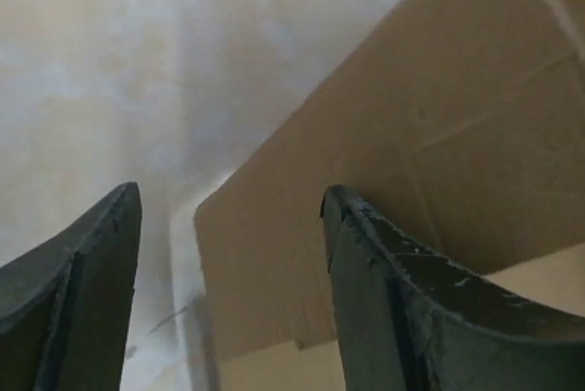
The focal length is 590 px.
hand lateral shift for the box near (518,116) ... 5.3 centimetres right
